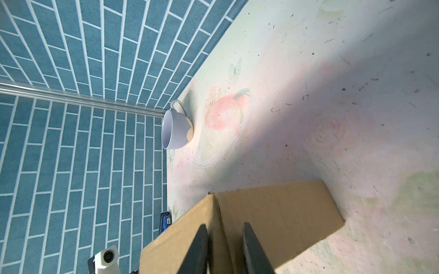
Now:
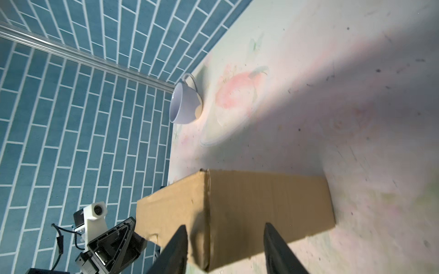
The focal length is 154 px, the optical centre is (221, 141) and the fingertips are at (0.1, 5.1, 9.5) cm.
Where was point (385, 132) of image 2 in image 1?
[359, 142]
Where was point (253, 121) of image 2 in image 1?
[243, 140]
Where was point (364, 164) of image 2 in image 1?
[347, 172]
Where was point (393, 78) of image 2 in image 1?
[357, 95]
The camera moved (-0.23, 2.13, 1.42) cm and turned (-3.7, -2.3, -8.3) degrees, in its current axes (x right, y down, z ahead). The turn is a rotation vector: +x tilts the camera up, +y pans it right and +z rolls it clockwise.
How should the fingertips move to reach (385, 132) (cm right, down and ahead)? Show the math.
In image 1: (359, 142)
Lens distortion: small
With the camera's turn undone = (359, 142) rotated by (3.7, 2.3, 8.3) degrees = (369, 153)
Shift in y = 153 - 132 = 21 px
Pixels from centre = 153 - 141 = 12 px
Depth = (focal length · move down - pixels from centre · move ahead) / shift = (154 · 2.13 - 12 · 1.42) / 21 = (328.02 - 17.04) / 21 = 310.98 / 21 = 14.8 cm
Right of the camera = (x - centre x) · depth / focal length = (385 - 221) · 14.8 / 154 = 15.8 cm
Down from the camera = (y - centre y) · depth / focal length = (132 - 141) · 14.8 / 154 = -0.9 cm
From the fingertips = (right, down, depth) - fingertips = (15.8, -0.9, 14.8) - (0.1, 5.1, 9.5) = (15.7, -6.0, 5.3) cm
Between the fingers? no
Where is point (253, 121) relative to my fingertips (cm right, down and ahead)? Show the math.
In image 1: (243, 140)
Lens distortion: small, but non-square pixels can throw off triangulation
Depth ≈ 30.1 cm
Right of the camera ≈ 6.2 cm
Down from the camera ≈ -3.6 cm
From the fingertips = (right, down, depth) - fingertips = (6.2, -3.6, 30.1) - (0.1, 5.1, 9.5) = (6.1, -8.7, 20.6) cm
Between the fingers? no
